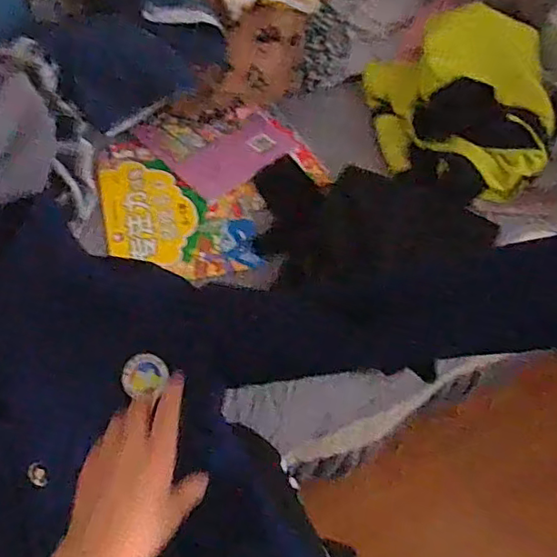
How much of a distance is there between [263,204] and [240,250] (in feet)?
0.27

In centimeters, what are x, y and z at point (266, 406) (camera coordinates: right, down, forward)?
(-1.8, 14.0, 63.2)

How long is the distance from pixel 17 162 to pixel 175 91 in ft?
0.74

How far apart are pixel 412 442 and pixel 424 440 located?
0.069 ft

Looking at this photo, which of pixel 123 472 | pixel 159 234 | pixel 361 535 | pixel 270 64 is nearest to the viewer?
pixel 123 472

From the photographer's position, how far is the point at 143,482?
348 mm

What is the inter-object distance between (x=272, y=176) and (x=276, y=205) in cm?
4.6

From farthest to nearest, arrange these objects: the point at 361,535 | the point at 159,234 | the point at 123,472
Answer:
1. the point at 361,535
2. the point at 159,234
3. the point at 123,472

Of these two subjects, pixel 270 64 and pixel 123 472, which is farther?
pixel 270 64

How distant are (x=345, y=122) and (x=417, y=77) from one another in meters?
0.12

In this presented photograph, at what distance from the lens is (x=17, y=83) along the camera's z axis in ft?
2.02

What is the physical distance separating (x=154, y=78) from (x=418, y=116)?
36.0 centimetres

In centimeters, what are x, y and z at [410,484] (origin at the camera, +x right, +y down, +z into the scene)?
(21.7, 35.3, 102.3)

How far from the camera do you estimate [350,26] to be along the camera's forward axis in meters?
0.90

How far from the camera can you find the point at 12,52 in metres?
0.66

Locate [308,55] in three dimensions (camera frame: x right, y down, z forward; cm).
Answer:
(3.8, -33.5, 85.1)

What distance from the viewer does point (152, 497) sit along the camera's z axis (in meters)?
0.35

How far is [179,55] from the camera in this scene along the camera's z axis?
72.9 cm

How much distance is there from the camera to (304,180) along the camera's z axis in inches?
30.66

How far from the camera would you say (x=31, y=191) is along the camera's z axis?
0.65 m

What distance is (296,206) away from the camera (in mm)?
762

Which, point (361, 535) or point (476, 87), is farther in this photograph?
point (361, 535)

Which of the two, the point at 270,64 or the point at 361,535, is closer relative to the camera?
the point at 270,64
